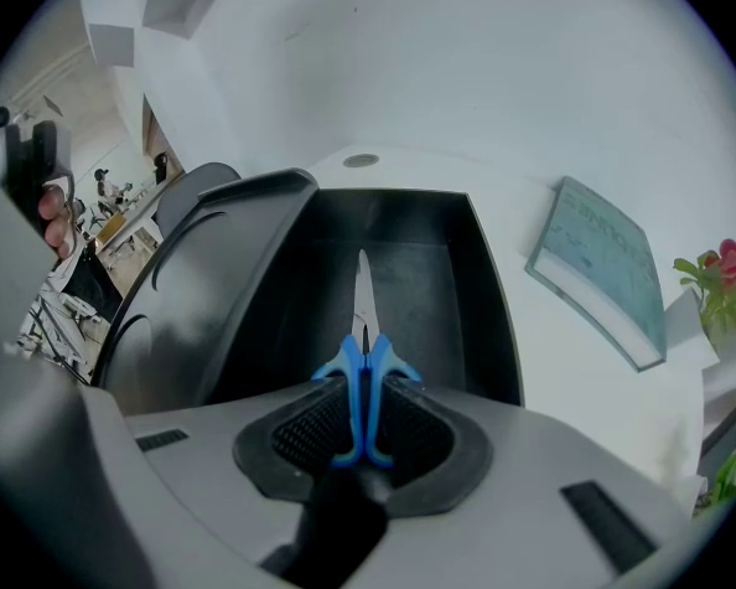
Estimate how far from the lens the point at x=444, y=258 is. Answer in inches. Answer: approx. 6.1 inches
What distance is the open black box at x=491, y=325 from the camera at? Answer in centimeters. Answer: approx. 8.8 centimeters
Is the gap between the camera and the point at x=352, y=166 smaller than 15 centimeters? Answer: no
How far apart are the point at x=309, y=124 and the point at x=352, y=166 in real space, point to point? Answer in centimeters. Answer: approx. 26.9 centimeters
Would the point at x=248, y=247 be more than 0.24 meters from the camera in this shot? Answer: no
